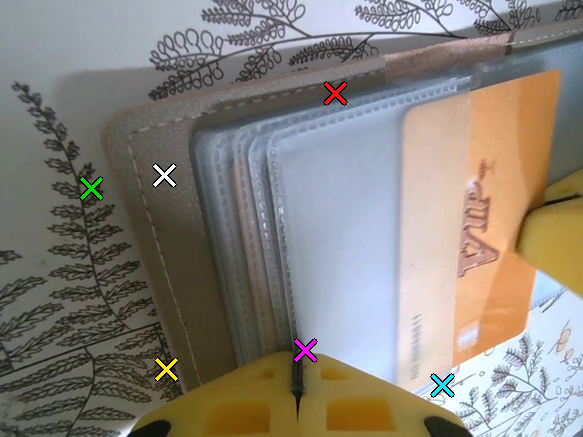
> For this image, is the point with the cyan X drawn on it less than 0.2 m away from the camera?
yes
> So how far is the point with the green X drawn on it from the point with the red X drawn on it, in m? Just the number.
0.052
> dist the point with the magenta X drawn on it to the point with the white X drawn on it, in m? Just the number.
0.050
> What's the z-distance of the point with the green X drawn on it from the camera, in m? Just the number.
0.069
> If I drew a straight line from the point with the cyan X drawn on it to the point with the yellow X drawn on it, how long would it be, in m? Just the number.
0.112
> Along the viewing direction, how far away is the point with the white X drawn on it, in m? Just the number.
0.075
